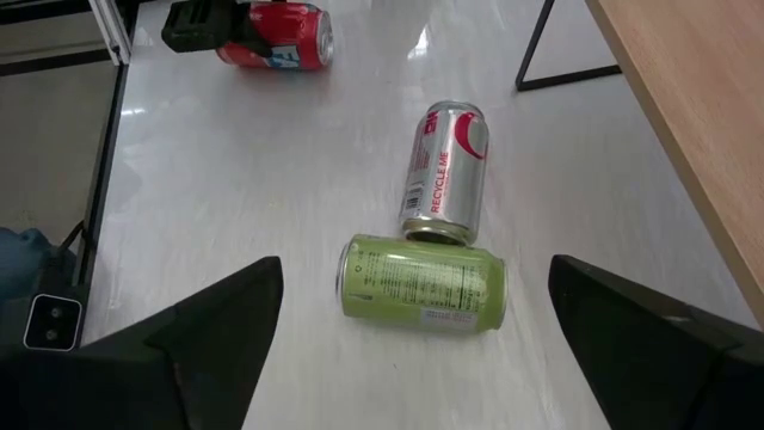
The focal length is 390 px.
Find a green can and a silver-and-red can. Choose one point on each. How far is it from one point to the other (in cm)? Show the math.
Green can: at (420, 284), depth ≈ 27.4 cm
Silver-and-red can: at (438, 219), depth ≈ 29.2 cm
Difference across the image ≈ 4.9 cm
Depth difference = 29.2 - 27.4 = 1.8 cm
Total distance = sqrt(difference across the image^2 + depth difference^2) = sqrt(4.9^2 + 1.8^2) = 5.2 cm
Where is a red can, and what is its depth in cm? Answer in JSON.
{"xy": [293, 24], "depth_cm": 37.9}
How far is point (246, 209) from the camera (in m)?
0.381
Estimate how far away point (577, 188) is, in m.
0.362
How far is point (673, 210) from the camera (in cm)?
34.5
